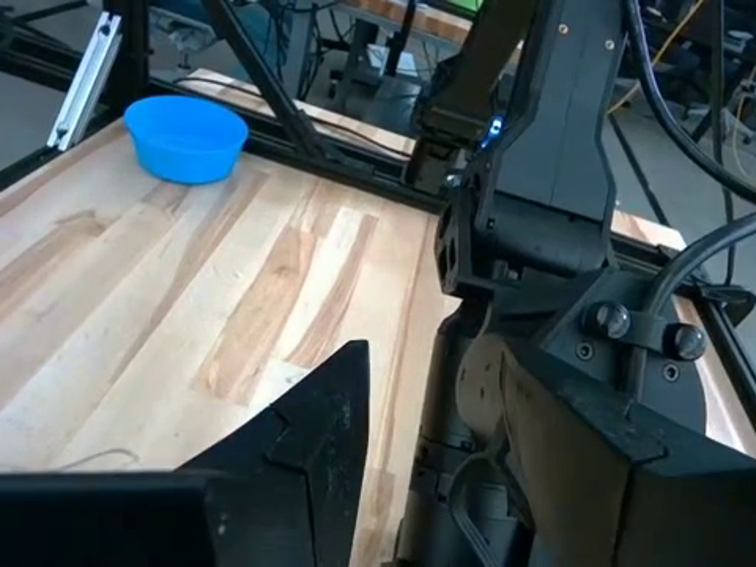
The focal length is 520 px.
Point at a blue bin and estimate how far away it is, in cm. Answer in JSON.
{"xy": [188, 133], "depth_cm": 56.0}
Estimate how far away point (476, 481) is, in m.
0.21
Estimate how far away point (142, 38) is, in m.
0.55
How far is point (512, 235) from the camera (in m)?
0.22
